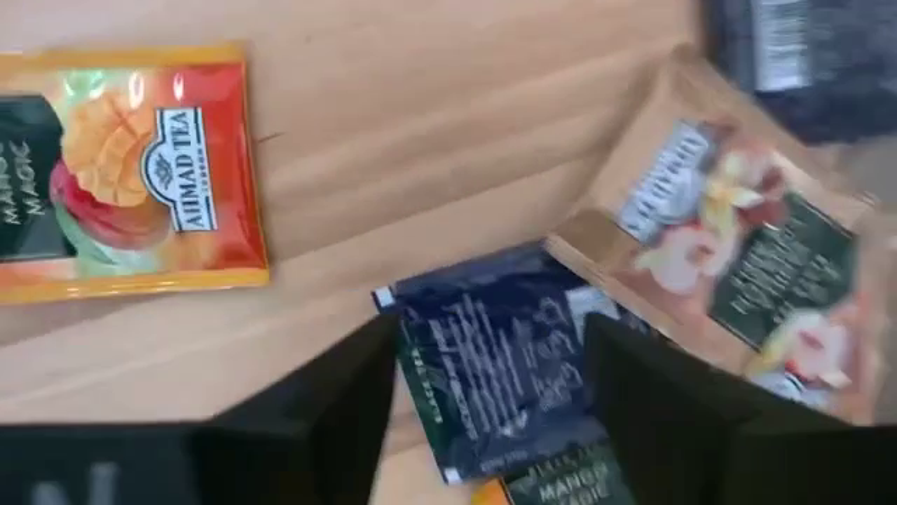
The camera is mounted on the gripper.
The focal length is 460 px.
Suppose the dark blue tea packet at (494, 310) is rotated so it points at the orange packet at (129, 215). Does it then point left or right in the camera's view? left
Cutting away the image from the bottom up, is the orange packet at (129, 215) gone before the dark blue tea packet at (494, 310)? no
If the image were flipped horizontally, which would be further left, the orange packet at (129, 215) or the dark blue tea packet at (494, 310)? the dark blue tea packet
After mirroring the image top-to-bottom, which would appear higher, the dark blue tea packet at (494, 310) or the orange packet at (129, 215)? the dark blue tea packet
